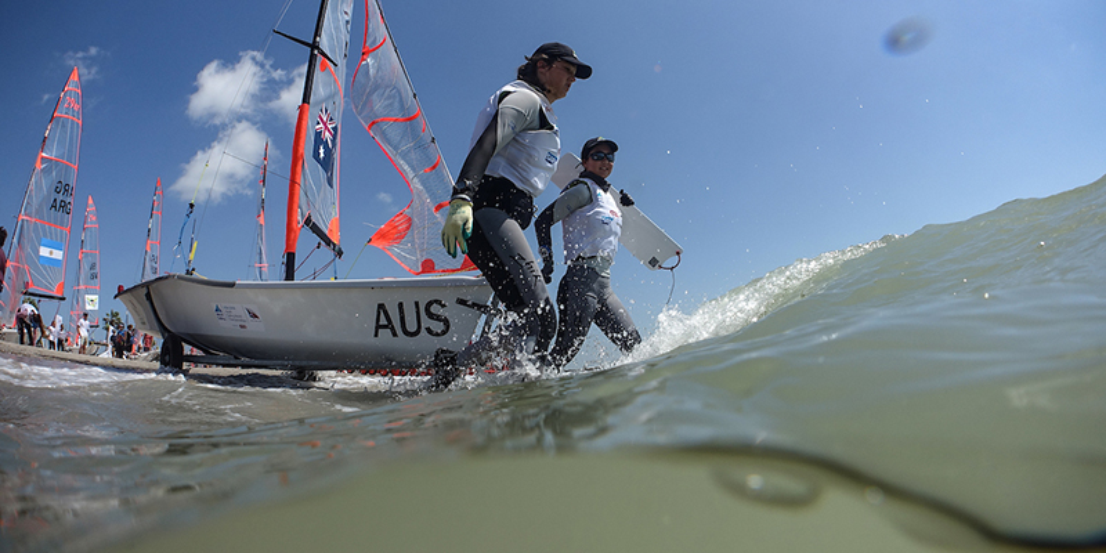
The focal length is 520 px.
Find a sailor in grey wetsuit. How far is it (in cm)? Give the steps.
Position in the image: (509, 203)
Edge pixels: (481, 361), (542, 46)
Size in the image = √((542 − 481)² + (361 − 46)²) = 321 px
Real size ≈ 153.6 cm
Distance from the camera = focal length × real size / size in the image = 520 × 153.6 / 321 = 248.8 cm
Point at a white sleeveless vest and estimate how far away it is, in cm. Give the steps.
Position in the image: (524, 145)
Edge pixels: (505, 86), (538, 195)
Size in the image = √((538 − 505)² + (195 − 86)²) = 114 px
Real size ≈ 56.2 cm
Distance from the camera = focal length × real size / size in the image = 520 × 56.2 / 114 = 256.4 cm
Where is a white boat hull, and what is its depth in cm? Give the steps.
Position in the image: (313, 317)
Edge pixels: (130, 314), (479, 322)
Size in the image = √((479 − 130)² + (322 − 314)²) = 349 px
Real size ≈ 257.5 cm
Distance from the camera = focal length × real size / size in the image = 520 × 257.5 / 349 = 383.7 cm
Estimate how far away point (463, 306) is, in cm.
367.3
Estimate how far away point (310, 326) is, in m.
3.82
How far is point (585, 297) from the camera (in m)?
2.74
